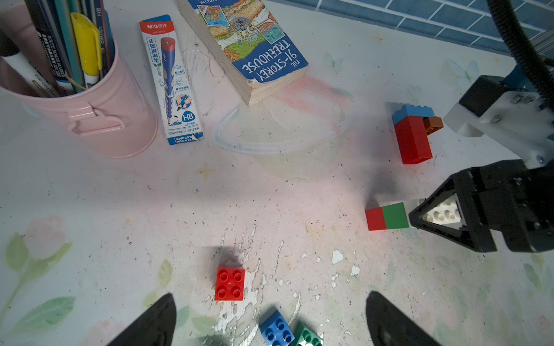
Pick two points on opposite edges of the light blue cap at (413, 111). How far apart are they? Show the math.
Real span ≈ 7.2 cm
Edges: (392, 116), (431, 108)
Apparent span = √((431 − 392)² + (116 − 108)²) = 40 px
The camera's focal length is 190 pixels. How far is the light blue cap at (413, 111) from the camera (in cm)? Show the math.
Distance = focal length × real span ÷ apparent span = 190 × 7.2 ÷ 40 = 34.2 cm
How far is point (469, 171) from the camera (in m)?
0.211
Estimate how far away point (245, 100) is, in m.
0.312
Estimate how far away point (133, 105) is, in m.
0.209
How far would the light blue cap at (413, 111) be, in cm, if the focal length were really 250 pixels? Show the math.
Distance = focal length × real span ÷ apparent span = 250 × 7.2 ÷ 40 = 45.0 cm
